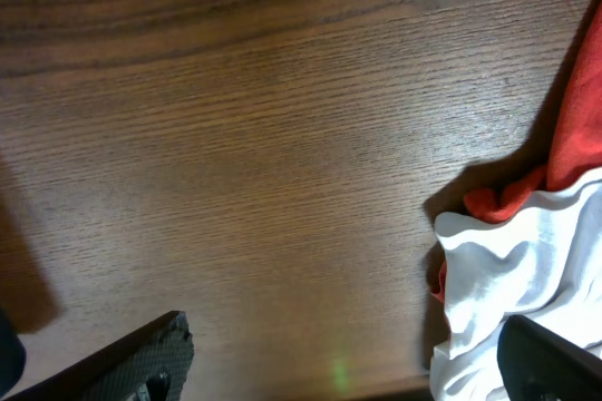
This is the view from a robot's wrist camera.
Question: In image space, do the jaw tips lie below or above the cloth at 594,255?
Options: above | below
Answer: below

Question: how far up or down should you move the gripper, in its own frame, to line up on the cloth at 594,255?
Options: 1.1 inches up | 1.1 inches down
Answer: 1.1 inches down

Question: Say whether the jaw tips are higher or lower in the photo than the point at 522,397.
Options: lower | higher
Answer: higher

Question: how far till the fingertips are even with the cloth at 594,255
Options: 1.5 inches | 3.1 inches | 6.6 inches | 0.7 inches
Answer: 3.1 inches

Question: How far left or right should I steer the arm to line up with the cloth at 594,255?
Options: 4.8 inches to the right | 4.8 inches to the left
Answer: 4.8 inches to the right

